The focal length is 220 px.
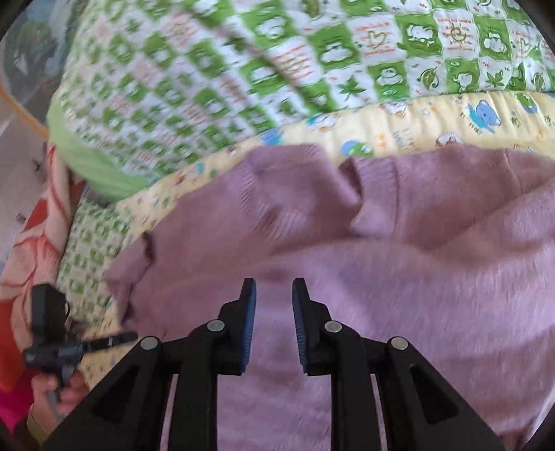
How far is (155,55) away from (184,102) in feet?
0.257

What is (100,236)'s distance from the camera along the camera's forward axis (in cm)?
43.3

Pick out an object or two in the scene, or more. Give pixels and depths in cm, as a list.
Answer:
- green checked quilt (210,74): 18.6 cm

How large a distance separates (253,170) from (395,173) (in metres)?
0.135

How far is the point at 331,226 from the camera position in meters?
0.150

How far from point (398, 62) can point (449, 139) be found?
81 mm

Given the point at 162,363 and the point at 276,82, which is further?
the point at 276,82

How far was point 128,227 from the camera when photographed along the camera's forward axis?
453 mm

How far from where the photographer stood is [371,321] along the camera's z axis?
11.4 centimetres

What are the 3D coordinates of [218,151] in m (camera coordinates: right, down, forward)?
(-0.085, -0.107, 0.298)

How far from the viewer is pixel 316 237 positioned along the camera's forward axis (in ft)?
0.508

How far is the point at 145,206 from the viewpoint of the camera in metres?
0.405

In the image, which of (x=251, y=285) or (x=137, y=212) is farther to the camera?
(x=137, y=212)

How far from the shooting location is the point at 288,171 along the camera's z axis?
0.193 meters

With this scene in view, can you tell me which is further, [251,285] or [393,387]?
[251,285]

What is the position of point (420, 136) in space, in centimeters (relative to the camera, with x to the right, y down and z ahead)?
(12.5, -7.8, 15.1)

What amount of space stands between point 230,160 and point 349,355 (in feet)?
0.840

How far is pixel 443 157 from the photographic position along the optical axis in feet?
0.403
